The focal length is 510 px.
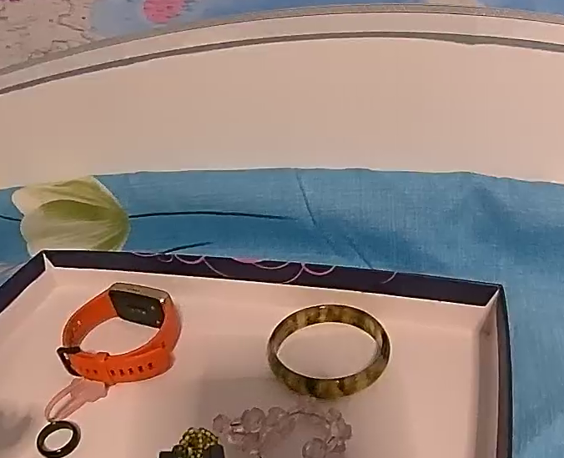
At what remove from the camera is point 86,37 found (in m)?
0.355

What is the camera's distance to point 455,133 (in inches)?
12.78

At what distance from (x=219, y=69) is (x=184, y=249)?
5.46 inches

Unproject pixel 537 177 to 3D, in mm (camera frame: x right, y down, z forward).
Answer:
(175, -43, 319)

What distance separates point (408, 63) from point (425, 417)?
215 mm

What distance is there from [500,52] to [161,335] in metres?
0.267

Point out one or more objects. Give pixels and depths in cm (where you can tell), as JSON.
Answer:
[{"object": "small black ring", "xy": [58, 437]}, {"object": "shallow white tray", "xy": [488, 398], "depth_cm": 20.8}, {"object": "orange watch band", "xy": [129, 339]}, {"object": "mottled bangle", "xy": [329, 349]}, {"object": "clear crystal bracelet", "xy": [288, 444]}, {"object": "pale pink charm", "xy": [73, 400], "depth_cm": 23.5}]

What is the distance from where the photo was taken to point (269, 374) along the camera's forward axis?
0.245 m

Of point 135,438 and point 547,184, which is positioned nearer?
point 135,438

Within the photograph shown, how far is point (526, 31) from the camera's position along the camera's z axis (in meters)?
0.280

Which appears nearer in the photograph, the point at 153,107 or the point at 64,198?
the point at 153,107

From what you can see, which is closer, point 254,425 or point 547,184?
point 254,425

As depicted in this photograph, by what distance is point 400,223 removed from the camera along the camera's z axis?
0.335m

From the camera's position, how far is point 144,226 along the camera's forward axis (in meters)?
0.393

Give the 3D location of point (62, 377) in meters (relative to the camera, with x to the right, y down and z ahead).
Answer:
(-0.120, 0.080, 0.255)

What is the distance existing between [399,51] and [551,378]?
21.0 cm

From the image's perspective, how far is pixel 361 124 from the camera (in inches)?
13.40

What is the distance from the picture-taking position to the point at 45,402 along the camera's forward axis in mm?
238
